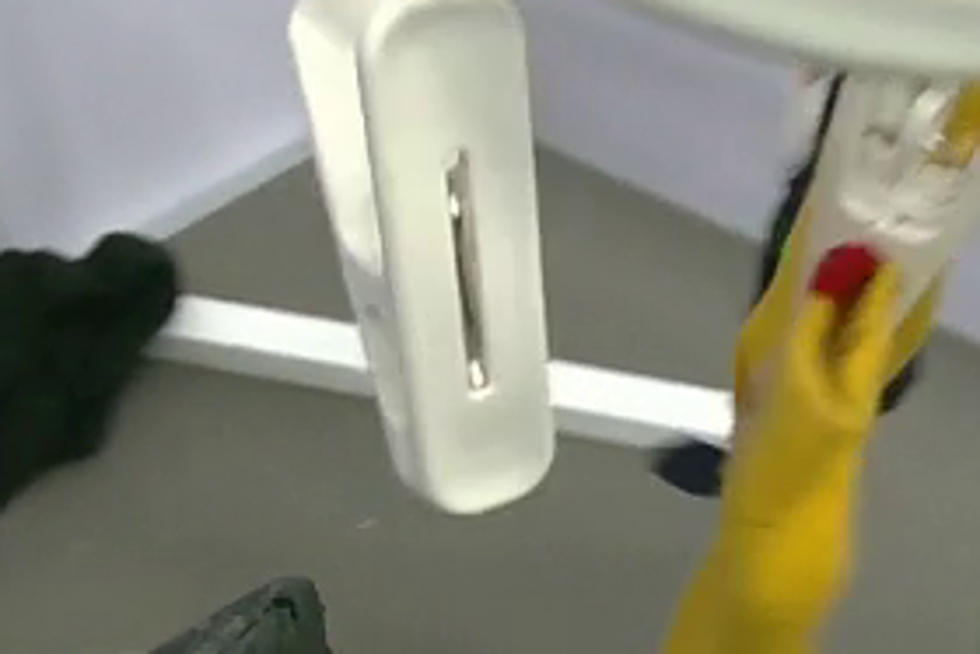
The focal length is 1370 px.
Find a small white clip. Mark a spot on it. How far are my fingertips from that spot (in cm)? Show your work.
Where the fingertips would meet: at (649, 609), depth ≈ 14.9 cm
Small white clip: at (407, 61), depth ≈ 11.8 cm
Ahead = object depth - fingertip depth = 11.8 - 14.9 = -3.1 cm
Right of the fingertips ≈ -2.1 cm
Down from the fingertips ≈ -5.1 cm
Distance = √(ahead² + right² + down²) = √((-3.1)² + (-2.1)² + (-5.1)²) = 6.3 cm
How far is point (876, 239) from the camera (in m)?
0.143
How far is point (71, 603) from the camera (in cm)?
56.3
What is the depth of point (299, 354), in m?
0.665
